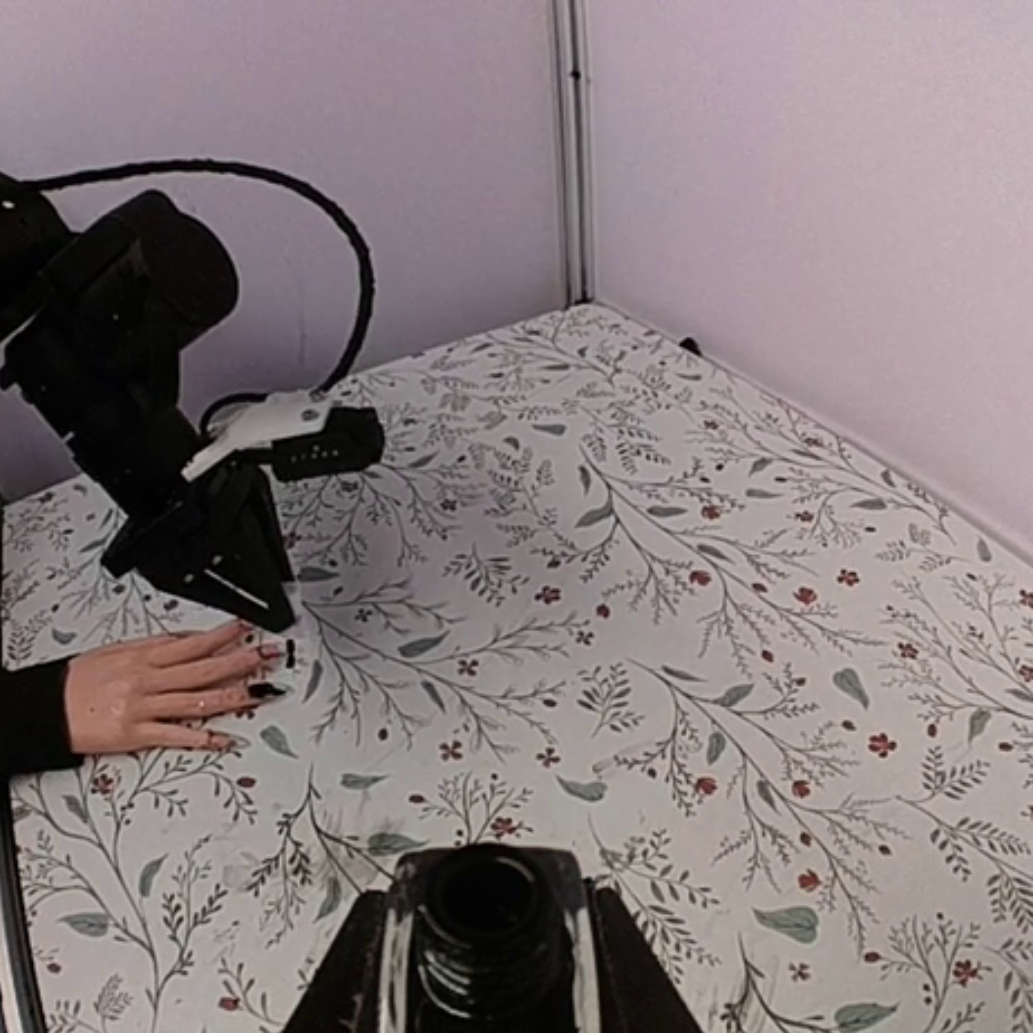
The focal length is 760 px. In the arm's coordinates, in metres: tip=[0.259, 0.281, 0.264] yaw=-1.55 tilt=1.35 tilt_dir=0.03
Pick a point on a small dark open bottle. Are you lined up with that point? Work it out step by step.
Small dark open bottle: at (488, 922)
Where the gripper would land if lowered straight down: (489, 922)
Gap right in the picture ≈ 0.001 m
Gap up in the picture ≈ -0.008 m
Picture right, in the arm's axes = (cos(yaw), sin(yaw)) = (cos(-1.55), sin(-1.55)) = (0.021, -1.000)
Picture up, in the arm's axes = (-sin(yaw), cos(yaw)) = (1.000, 0.021)
Move = gap right × picture right + gap up × picture up = 0.001 × (0.021, -1.000) + (-0.008) × (1.000, 0.021) = (-0.008, -0.001) m
Target = tip + move = (0.259, 0.281) + (-0.008, -0.001) = (0.251, 0.280) m
Distance to move = √((-0.008)² + (-0.001)²) = 0.008 m
Lined up (within 0.02 m)? 0.008 < 0.02, so yes
